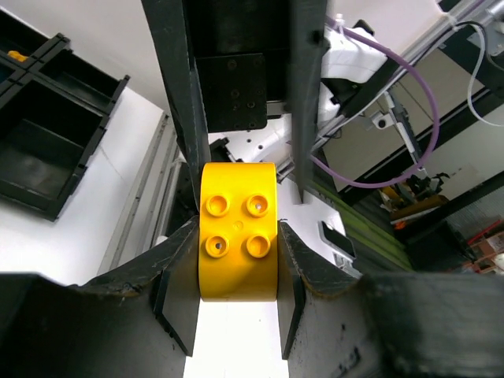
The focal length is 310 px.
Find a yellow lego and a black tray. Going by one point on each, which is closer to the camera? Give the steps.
Yellow lego: at (239, 261), depth ≈ 12.4 cm
Black tray: at (51, 133), depth ≈ 49.0 cm
Compare the depths: 12.4 < 49.0
Closer: yellow lego
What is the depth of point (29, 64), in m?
0.438
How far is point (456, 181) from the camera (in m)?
3.552
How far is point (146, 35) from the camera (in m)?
0.670
